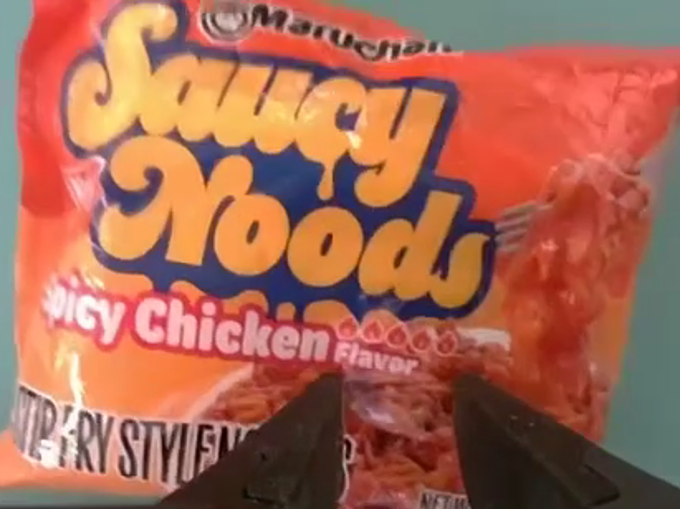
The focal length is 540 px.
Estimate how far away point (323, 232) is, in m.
0.094
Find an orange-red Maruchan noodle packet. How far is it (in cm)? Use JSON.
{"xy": [333, 195], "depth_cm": 9.4}
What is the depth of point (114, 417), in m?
0.096
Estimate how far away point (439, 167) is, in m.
0.094
